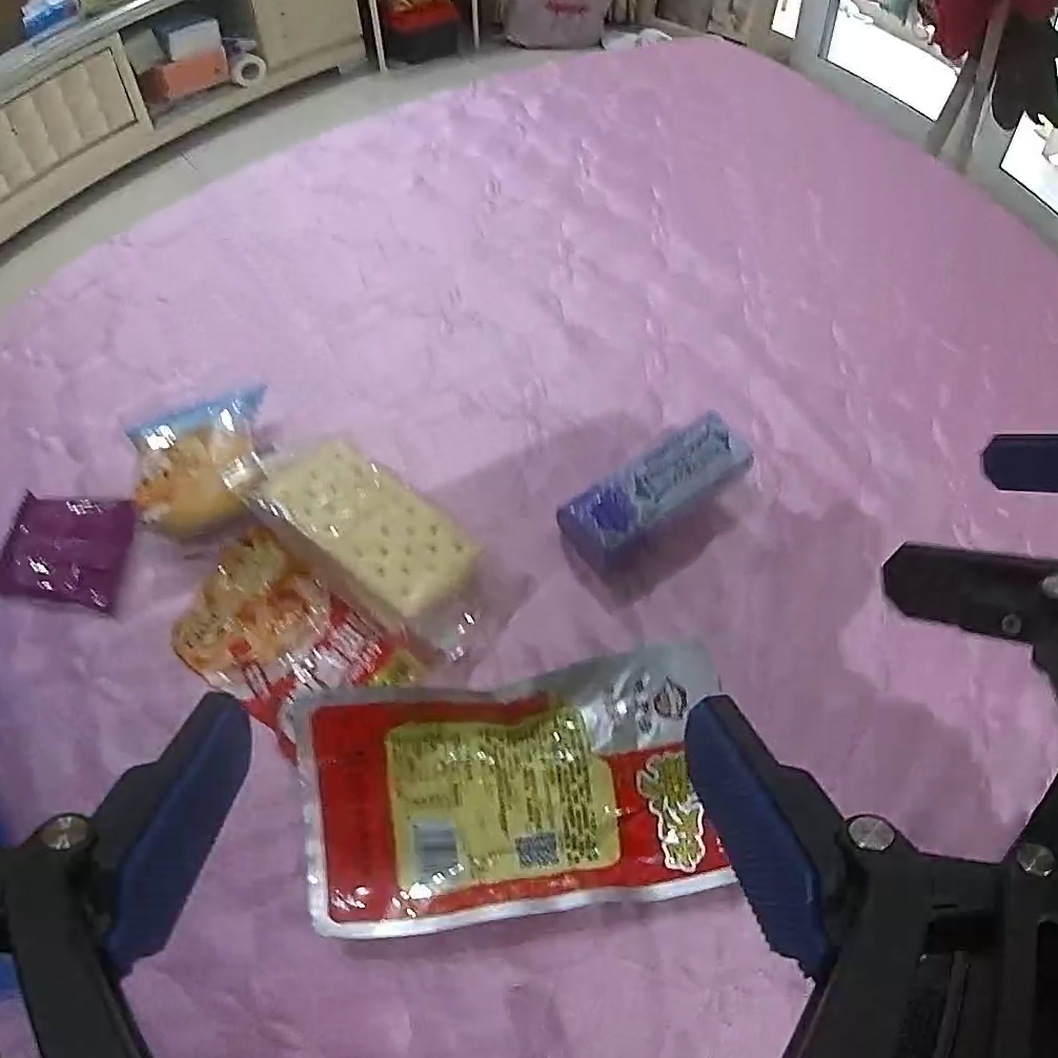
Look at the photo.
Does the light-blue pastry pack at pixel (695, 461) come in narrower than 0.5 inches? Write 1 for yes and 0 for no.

0

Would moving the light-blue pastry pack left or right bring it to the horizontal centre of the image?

left

